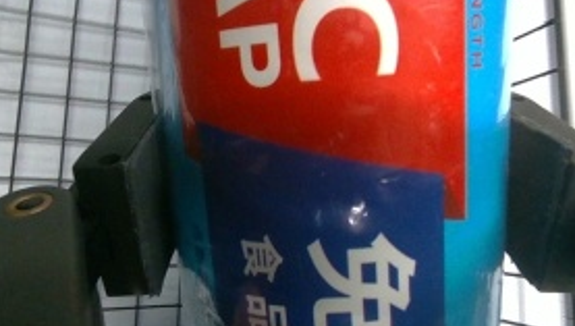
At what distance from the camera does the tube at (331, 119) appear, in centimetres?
About 6.4 cm from the camera.
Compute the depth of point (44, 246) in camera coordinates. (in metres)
0.068 m from the camera.
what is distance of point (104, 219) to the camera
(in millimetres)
Somewhere near 83 mm.
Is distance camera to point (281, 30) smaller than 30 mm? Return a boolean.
false
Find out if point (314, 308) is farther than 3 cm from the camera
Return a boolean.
true
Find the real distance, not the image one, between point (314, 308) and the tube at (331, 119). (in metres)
About 0.029 m, straight-line.
